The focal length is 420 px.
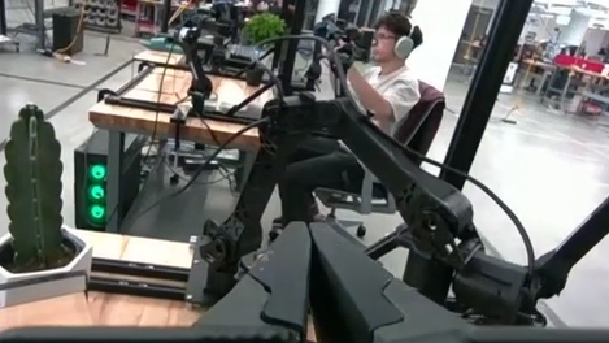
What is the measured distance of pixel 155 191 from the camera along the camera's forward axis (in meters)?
2.720

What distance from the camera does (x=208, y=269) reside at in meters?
0.816

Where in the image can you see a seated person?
(386, 70)

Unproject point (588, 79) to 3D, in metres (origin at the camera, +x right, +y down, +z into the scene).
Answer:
(3.640, -1.177, 5.612)

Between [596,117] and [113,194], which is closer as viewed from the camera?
[113,194]

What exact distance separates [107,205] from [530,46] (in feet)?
18.057

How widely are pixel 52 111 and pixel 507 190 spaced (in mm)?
4414

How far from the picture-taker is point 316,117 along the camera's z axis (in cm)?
63.4

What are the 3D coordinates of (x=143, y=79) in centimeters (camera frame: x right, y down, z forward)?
(-86.8, -49.2, 220.6)

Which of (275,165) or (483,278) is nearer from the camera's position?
(483,278)

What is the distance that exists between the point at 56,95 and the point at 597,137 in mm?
6602

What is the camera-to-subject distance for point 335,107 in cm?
62.5

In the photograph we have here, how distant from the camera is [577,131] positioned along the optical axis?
5768 millimetres

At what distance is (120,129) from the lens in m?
1.746

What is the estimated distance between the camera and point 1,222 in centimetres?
227.7

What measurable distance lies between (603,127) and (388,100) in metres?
4.948

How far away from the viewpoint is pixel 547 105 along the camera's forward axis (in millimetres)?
5875

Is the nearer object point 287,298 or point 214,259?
point 287,298
